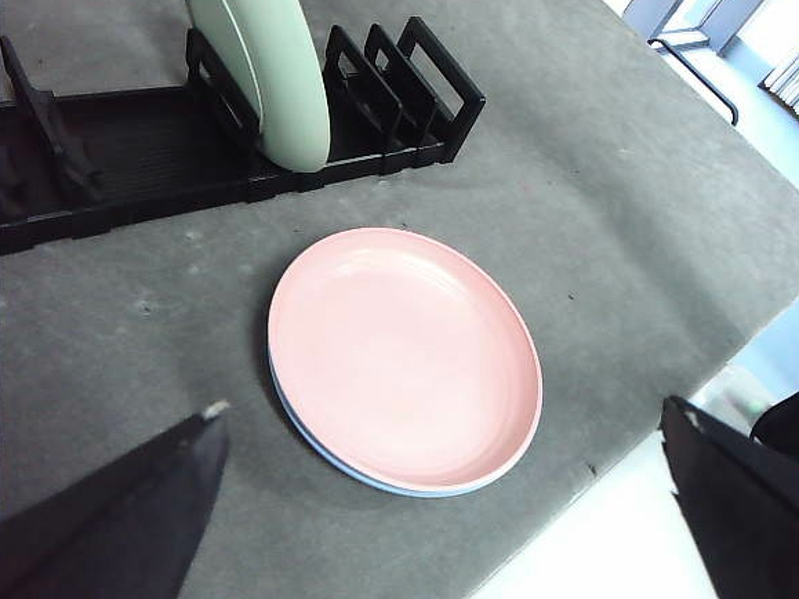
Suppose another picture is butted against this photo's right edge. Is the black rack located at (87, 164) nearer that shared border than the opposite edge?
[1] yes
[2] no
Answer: [2]
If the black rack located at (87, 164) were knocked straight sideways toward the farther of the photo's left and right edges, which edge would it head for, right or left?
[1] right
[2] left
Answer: [1]
